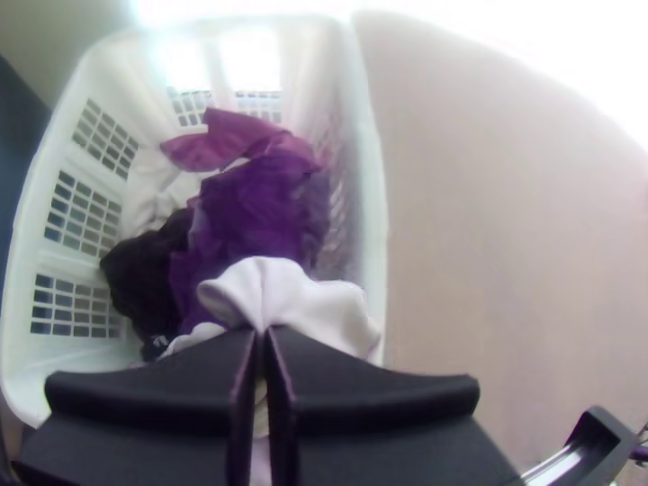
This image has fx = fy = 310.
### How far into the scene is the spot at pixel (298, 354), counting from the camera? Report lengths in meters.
around 0.069 m

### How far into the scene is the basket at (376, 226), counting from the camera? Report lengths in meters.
around 0.266 m

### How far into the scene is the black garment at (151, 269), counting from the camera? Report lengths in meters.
around 0.375 m

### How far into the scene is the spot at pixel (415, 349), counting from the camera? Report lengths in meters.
around 0.259 m

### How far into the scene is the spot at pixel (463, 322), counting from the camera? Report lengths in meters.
around 0.273 m

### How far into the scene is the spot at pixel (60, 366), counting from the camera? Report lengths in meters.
around 0.281 m

